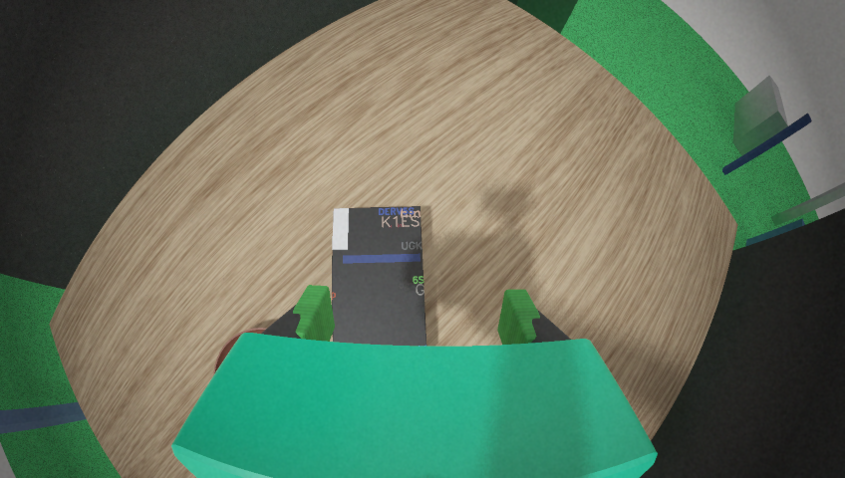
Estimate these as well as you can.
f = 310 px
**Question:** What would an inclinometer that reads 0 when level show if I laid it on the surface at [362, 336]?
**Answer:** 0°.

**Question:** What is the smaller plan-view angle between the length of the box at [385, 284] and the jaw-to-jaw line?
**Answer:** 86°.

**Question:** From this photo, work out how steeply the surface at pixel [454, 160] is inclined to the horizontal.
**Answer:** 0°.

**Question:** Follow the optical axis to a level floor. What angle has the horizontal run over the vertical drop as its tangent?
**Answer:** 15°.

